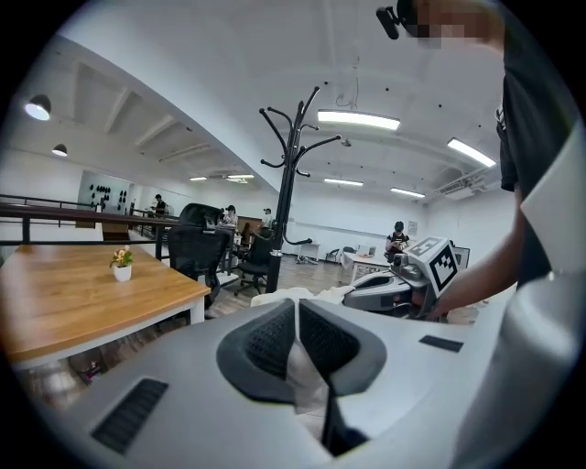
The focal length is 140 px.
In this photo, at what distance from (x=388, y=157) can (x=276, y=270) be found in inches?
168.17

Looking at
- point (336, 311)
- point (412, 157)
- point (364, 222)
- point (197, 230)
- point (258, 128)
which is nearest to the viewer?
point (336, 311)

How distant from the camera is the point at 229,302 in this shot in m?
1.64

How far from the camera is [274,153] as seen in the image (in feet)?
10.39

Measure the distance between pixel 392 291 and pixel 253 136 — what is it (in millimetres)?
2963

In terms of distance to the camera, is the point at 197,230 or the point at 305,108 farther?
the point at 197,230

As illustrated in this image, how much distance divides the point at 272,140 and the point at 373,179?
367.2cm

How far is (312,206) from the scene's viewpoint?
5.30 meters

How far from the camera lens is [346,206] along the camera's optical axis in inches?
198.56

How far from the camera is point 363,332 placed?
0.181 feet

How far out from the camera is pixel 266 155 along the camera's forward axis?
2.85m

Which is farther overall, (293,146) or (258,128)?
(258,128)

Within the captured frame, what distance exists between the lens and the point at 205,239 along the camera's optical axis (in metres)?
0.91

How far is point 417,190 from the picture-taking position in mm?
3955

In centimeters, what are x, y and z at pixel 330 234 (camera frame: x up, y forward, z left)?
(2.0, 518.3, -144.4)

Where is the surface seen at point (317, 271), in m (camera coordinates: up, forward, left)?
(-1.109, 4.023, -0.717)

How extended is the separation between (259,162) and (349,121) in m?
1.84

